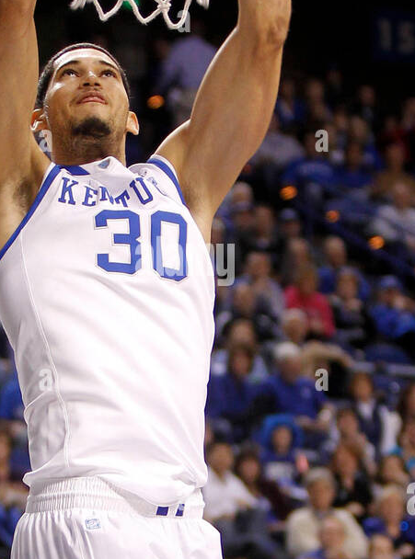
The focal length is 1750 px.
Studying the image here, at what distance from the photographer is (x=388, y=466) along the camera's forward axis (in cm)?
942

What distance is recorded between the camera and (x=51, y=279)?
351 centimetres

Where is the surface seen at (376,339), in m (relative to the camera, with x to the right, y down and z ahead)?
(1.04, 0.37, 10.80)

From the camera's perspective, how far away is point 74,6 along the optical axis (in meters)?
3.98

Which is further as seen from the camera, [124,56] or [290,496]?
[124,56]

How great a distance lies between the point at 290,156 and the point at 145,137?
3.48 ft

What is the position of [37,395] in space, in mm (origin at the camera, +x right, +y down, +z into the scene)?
(-341, 233, 3495)

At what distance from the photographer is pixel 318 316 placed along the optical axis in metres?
10.4

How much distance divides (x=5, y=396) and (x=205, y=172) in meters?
5.16

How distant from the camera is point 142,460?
3.40m

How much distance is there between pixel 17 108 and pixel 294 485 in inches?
230

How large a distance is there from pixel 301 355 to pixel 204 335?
6405mm

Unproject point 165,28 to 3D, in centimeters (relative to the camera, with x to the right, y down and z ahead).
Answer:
(-31, -184, 1287)

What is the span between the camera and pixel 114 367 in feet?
11.3

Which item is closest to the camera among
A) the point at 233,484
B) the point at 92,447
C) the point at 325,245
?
the point at 92,447

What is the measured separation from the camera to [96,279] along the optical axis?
3517 mm

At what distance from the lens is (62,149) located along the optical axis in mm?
3786

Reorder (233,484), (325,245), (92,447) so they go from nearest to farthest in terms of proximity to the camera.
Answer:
(92,447) < (233,484) < (325,245)

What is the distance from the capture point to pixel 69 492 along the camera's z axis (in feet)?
11.1

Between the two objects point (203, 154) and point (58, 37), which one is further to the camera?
point (58, 37)

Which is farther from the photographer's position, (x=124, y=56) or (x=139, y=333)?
(x=124, y=56)

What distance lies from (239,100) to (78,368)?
2.46ft

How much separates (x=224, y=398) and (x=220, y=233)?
1388 millimetres
